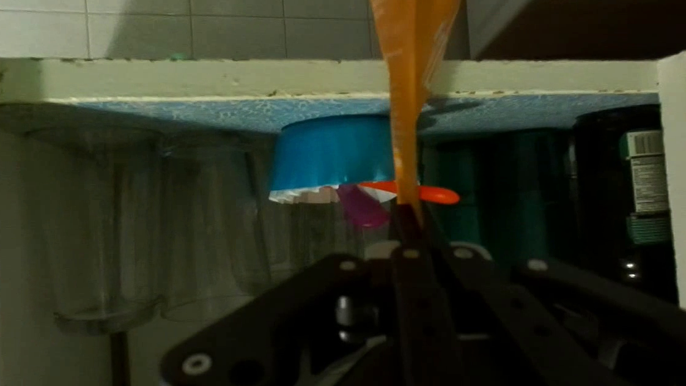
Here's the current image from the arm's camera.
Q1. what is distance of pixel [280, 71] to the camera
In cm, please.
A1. 24.0 cm

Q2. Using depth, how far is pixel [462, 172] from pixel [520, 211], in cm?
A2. 7.6 cm

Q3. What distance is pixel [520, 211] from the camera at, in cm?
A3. 48.2 cm

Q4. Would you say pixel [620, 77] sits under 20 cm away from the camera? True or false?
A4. false

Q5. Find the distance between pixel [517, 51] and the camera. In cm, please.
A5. 49.5 cm

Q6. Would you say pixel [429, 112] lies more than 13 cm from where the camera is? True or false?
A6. true

